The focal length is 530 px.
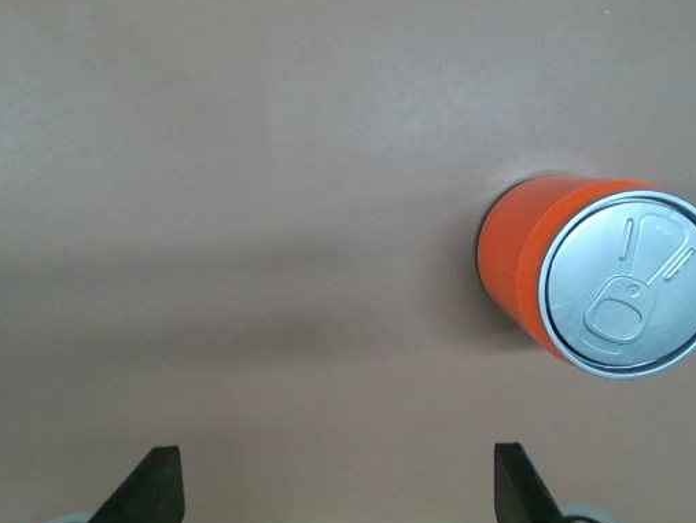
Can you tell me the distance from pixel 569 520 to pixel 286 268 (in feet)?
1.857

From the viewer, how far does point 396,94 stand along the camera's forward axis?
0.611 m

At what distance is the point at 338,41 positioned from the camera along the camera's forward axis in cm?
60.3

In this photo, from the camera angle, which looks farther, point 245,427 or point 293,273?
point 245,427

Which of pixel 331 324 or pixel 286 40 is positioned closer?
pixel 286 40

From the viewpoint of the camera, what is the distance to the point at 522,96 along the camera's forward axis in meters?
0.605

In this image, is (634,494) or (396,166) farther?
(634,494)

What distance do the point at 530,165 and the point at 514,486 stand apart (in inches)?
21.72

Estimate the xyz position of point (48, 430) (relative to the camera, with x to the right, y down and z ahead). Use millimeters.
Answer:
(-391, 221, 710)

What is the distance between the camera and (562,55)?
595mm

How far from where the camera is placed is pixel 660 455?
68.5 centimetres

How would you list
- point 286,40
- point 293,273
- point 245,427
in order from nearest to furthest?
point 286,40 → point 293,273 → point 245,427

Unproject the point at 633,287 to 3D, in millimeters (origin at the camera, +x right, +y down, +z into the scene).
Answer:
(243, 22, 440)

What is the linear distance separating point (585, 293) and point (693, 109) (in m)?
0.329

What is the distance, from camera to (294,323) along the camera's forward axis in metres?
0.670

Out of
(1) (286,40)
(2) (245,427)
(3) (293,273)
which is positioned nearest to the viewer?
(1) (286,40)

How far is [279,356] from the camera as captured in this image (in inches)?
26.73

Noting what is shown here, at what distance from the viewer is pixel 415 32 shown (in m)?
0.597

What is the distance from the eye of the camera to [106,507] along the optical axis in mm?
124

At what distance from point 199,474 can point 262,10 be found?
587 mm

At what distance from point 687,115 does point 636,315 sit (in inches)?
12.11

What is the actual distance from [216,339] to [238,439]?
0.139 meters

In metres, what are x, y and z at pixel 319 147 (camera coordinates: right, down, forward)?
(-0.033, -0.134, 0.627)
